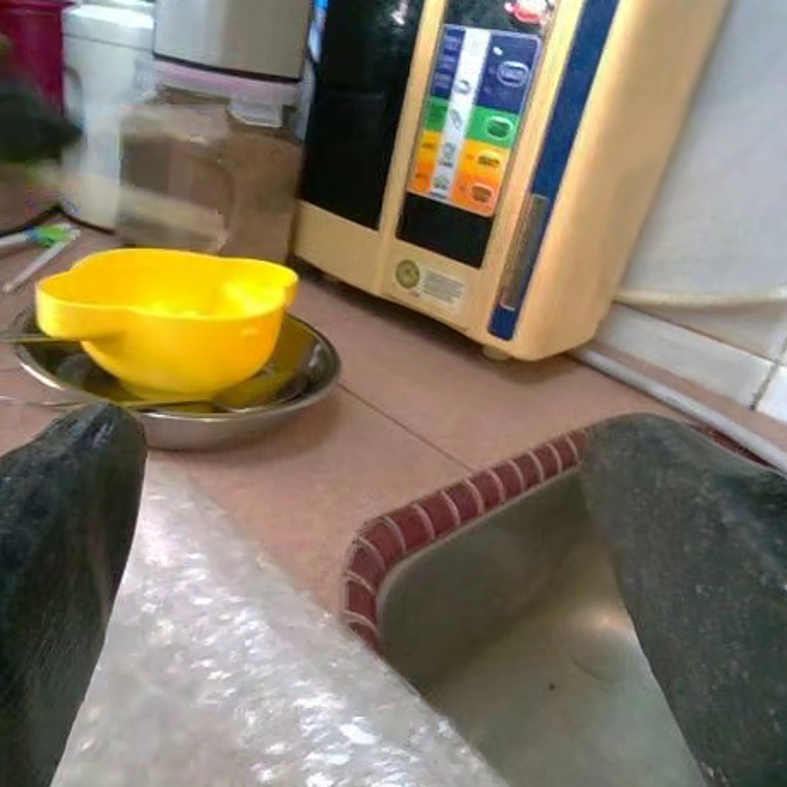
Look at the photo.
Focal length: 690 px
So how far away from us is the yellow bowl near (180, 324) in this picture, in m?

0.301 m

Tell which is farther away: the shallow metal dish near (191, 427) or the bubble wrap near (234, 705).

The shallow metal dish

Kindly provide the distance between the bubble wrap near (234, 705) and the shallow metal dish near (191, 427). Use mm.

156 mm

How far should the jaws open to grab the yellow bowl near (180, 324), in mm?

109 mm

